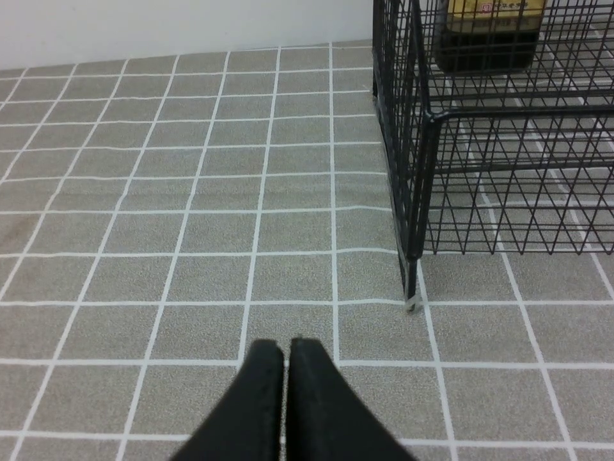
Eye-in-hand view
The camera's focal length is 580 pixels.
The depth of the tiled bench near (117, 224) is 15 in.
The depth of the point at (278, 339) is 12 in.
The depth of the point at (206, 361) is 11 in.
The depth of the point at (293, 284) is 13 in.
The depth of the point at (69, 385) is 11 in.
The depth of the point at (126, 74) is 21 in.
